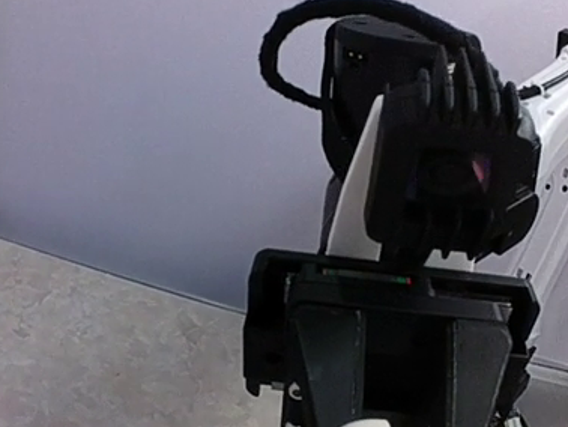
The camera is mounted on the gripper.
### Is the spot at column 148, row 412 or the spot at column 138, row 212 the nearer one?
the spot at column 148, row 412

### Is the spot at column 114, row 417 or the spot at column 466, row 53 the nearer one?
the spot at column 466, row 53

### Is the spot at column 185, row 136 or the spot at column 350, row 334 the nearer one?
the spot at column 350, row 334

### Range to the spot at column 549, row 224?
17.6 inches

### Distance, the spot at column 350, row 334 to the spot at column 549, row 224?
14.6 inches

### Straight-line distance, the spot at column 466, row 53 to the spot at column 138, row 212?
27.3 inches

